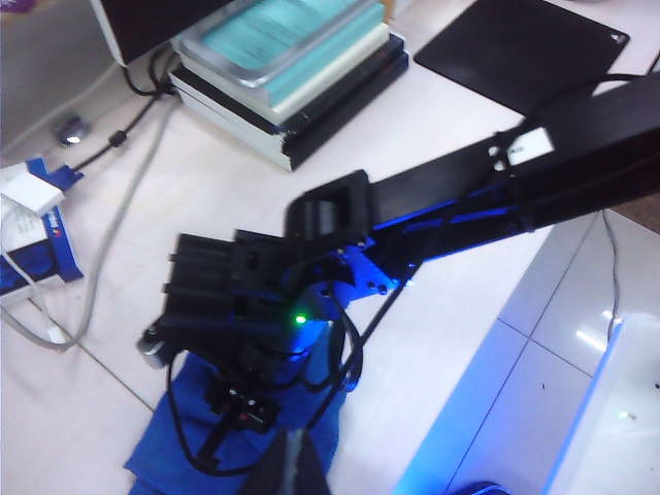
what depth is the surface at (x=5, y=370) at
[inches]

About 18.7 inches.

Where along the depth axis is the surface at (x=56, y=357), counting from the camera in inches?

About 19.1 inches.

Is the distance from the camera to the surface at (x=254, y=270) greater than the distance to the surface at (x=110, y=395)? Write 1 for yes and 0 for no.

0

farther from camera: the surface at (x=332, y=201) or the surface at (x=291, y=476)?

The surface at (x=332, y=201).

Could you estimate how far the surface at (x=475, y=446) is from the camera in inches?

About 46.0 inches.

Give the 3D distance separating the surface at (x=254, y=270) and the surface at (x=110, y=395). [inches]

About 11.2 inches.

